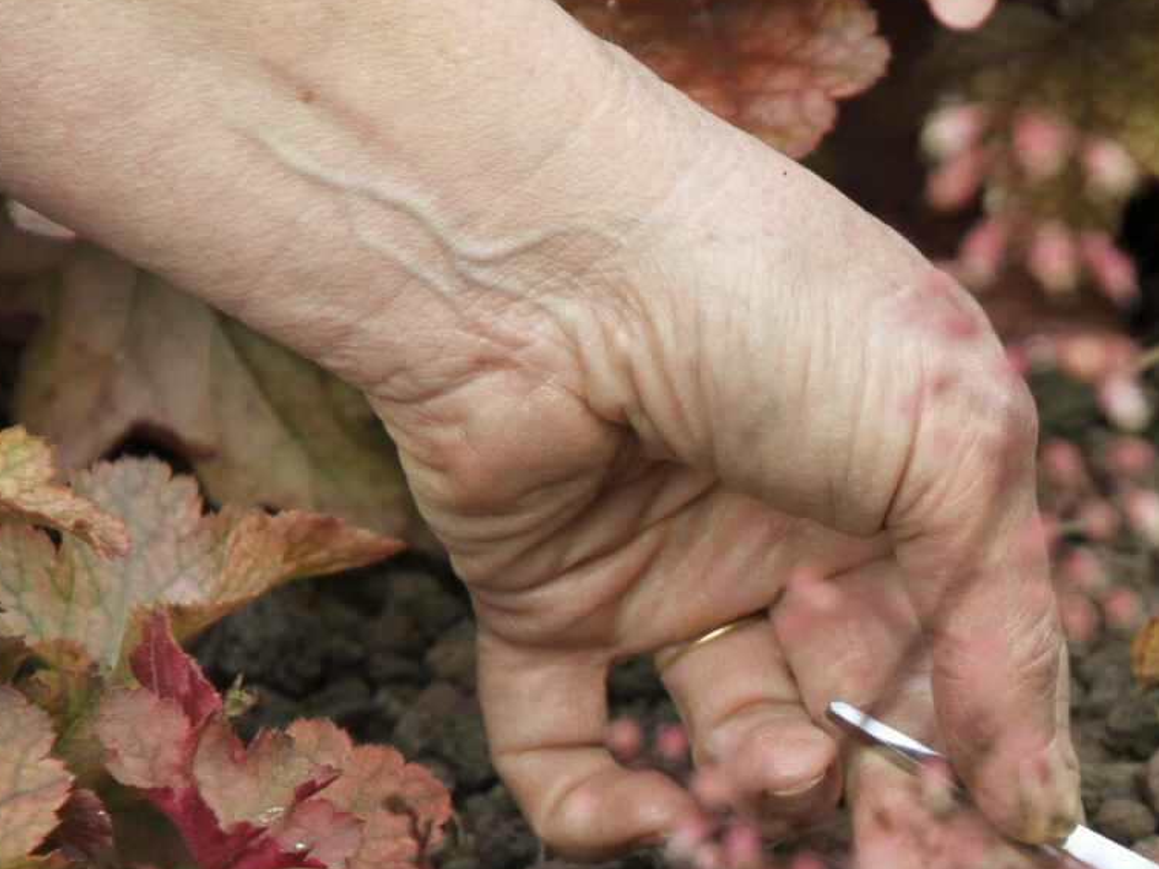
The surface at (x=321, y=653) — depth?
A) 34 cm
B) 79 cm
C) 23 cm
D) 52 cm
D
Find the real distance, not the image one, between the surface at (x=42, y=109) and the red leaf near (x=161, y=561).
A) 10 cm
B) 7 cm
B
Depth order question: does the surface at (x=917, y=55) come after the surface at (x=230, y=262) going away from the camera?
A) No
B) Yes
B
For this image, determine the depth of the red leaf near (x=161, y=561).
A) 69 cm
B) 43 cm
B
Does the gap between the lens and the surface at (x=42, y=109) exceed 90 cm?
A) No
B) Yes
A
